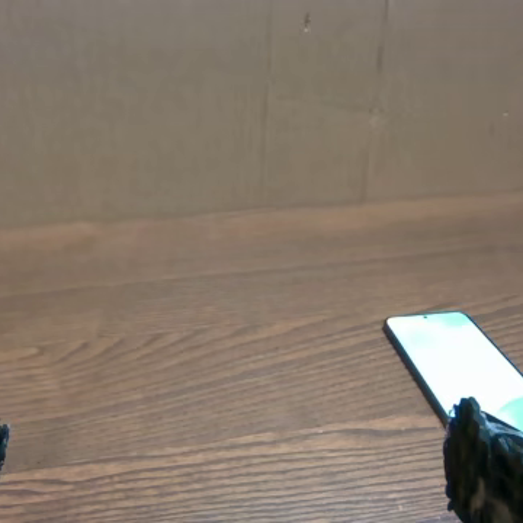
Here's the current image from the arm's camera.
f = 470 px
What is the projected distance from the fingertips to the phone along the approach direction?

21.1cm

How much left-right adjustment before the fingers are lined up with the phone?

17.2cm right

